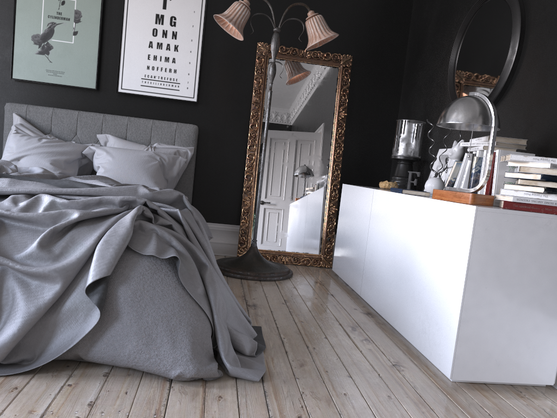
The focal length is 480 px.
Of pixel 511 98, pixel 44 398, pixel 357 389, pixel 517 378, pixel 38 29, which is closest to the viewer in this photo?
pixel 44 398

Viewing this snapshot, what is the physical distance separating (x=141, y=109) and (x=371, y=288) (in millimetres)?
2893

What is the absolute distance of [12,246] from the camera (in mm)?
2153

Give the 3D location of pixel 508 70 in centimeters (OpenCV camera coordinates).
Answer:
(150, -97, 314)

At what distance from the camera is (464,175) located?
2.99m

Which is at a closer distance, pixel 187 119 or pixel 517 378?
pixel 517 378

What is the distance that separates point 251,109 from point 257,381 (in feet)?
10.7

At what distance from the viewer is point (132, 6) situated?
15.2 feet

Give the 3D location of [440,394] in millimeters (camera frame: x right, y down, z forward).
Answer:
(752, 819, 2242)

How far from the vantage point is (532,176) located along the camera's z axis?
7.61ft

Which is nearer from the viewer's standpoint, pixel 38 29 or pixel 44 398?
pixel 44 398

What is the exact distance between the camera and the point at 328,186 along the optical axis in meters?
4.96

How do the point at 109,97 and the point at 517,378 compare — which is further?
the point at 109,97

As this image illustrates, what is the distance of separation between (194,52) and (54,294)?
10.9 ft

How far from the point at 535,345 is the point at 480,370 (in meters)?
0.30

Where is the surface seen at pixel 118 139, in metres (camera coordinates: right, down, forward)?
(-1.49, -0.74, 4.50)

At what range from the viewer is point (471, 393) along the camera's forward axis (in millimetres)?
2294

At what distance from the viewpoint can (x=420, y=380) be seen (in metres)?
2.38

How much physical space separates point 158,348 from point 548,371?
189 cm

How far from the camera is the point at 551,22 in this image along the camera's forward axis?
9.28ft

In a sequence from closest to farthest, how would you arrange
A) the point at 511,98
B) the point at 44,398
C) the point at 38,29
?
the point at 44,398 < the point at 511,98 < the point at 38,29

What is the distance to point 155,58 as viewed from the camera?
4.71m

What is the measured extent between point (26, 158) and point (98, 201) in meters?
2.05
